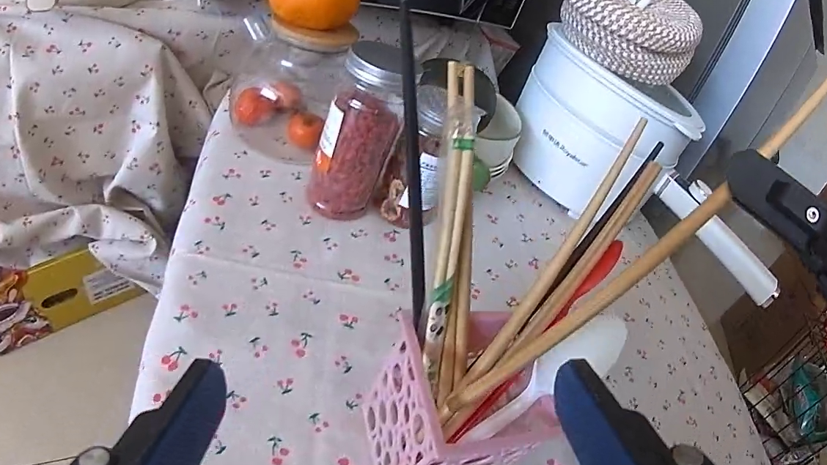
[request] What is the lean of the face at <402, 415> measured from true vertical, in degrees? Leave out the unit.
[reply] 2
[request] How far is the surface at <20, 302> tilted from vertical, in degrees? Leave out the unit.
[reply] 1
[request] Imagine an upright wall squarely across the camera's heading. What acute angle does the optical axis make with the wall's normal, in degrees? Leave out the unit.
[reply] 40
